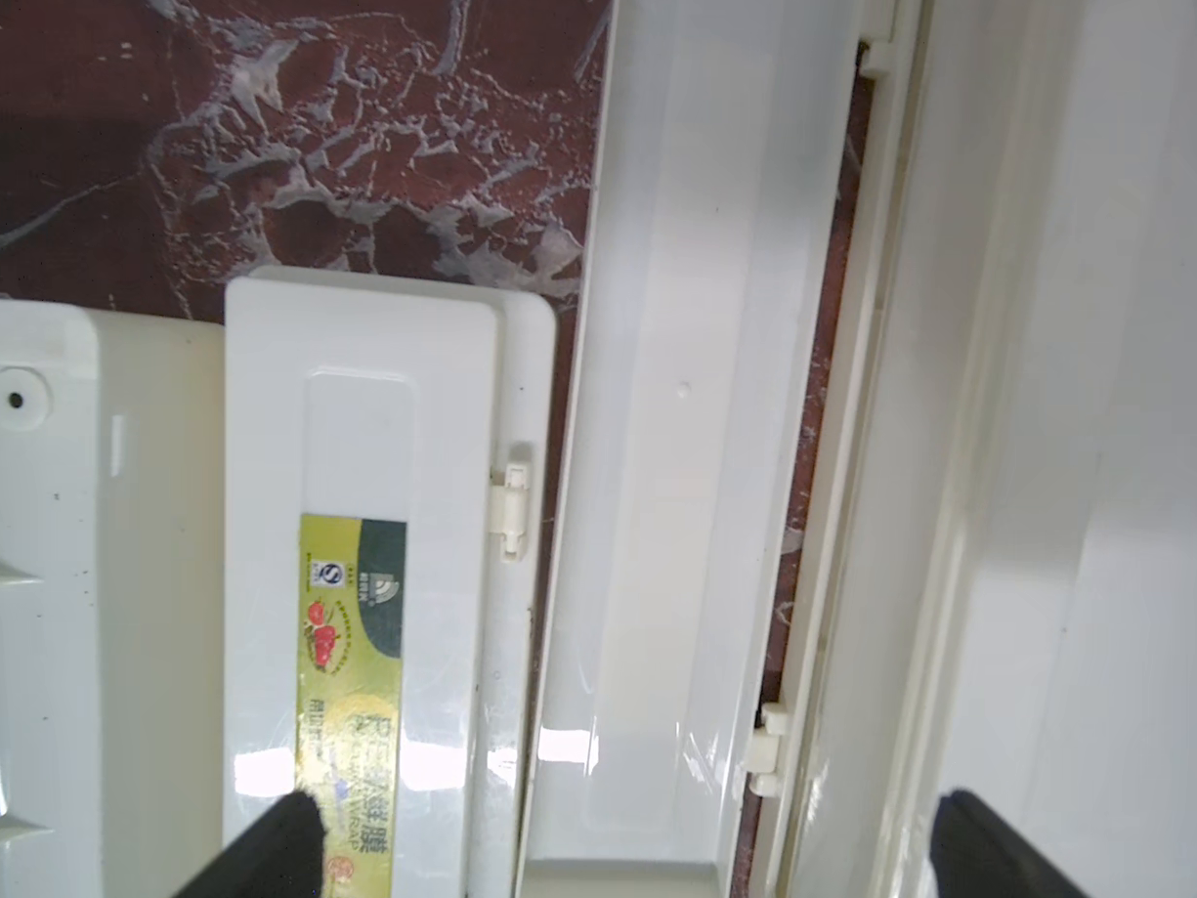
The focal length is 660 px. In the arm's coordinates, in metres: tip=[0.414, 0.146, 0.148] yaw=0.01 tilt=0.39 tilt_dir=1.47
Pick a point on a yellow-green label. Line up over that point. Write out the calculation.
Yellow-green label: pixel (350, 550)
Where the gripper would land: (610, 579)
Error right in the image ≈ -0.077 m
Error up in the image ≈ 0.015 m
Image right, in the arm's axes = (cos(yaw), sin(yaw)) = (cos(0.01), sin(0.01)) = (1.000, 0.010)
Image up, in the arm's axes = (-sin(yaw), cos(yaw)) = (-0.010, 1.000)
Move = error right × image right + error up × image up = -0.077 × (1.000, 0.010) + 0.015 × (-0.010, 1.000) = (-0.077, 0.014) m
Goal = tip + move = (0.414, 0.146) + (-0.077, 0.014) = (0.337, 0.160) m
Distance to move = √((-0.077)² + 0.014²) = 0.078 m
Already lined up (within 0.02 m)? 0.078 ≥ 0.02, so no
